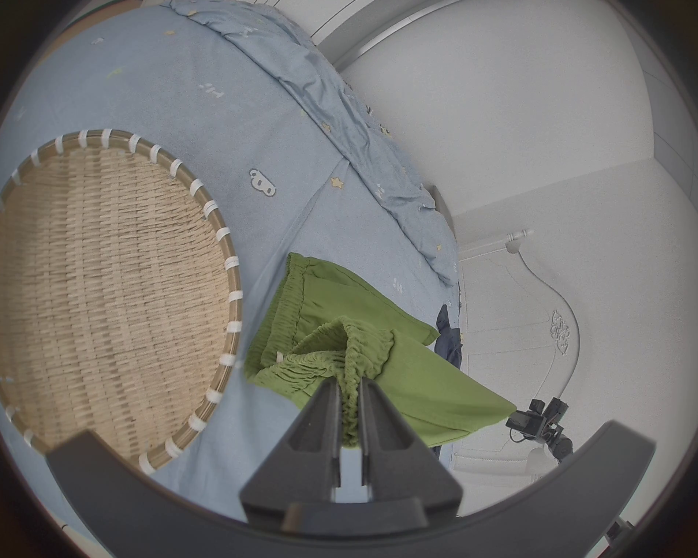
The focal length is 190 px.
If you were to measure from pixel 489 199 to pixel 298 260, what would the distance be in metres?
1.851

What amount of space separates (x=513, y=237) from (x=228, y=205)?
154.1 cm

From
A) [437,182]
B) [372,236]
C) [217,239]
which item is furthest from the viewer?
[437,182]

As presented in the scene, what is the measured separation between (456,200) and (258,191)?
1741 mm

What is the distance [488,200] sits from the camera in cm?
138.8

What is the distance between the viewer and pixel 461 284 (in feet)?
3.819

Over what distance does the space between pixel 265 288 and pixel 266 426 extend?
0.585 feet

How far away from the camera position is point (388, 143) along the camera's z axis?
1.977 feet

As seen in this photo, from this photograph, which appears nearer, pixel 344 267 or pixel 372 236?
pixel 344 267

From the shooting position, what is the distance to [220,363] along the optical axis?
0.403ft

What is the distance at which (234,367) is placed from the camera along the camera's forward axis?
0.182m

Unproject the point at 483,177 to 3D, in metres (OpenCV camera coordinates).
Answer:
(1.099, -0.831, 1.239)

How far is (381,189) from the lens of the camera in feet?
1.737

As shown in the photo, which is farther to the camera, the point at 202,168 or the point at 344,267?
the point at 344,267

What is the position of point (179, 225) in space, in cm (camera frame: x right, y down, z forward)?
(-16.9, -5.4, 14.6)

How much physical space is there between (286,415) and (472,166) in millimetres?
1795

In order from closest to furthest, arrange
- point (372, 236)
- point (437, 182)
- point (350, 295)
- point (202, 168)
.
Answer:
point (202, 168)
point (350, 295)
point (372, 236)
point (437, 182)

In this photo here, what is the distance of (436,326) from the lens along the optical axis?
2.238 ft

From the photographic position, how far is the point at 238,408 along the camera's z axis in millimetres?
173

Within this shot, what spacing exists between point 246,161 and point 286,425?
0.389 m

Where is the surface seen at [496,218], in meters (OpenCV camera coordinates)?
(1.205, -0.496, 1.276)

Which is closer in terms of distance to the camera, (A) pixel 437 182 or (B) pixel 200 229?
(B) pixel 200 229

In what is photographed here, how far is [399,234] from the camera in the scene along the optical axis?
0.599m
